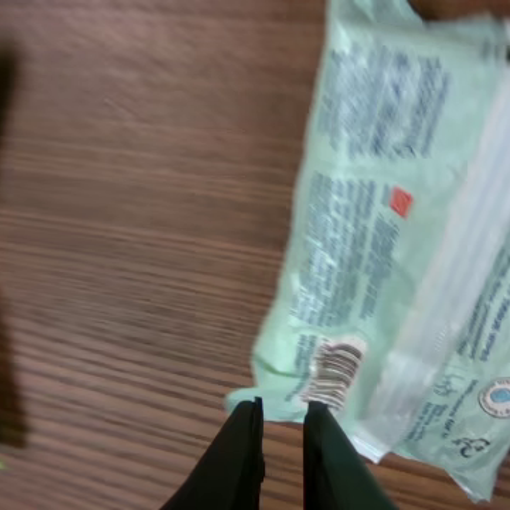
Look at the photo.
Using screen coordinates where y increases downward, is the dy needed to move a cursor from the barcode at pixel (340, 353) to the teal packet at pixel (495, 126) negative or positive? Negative.
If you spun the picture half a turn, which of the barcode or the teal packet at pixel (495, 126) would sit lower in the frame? The teal packet.
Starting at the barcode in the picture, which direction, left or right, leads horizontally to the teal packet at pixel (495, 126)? Right.
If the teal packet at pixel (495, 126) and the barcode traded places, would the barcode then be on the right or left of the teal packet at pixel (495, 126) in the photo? Right.
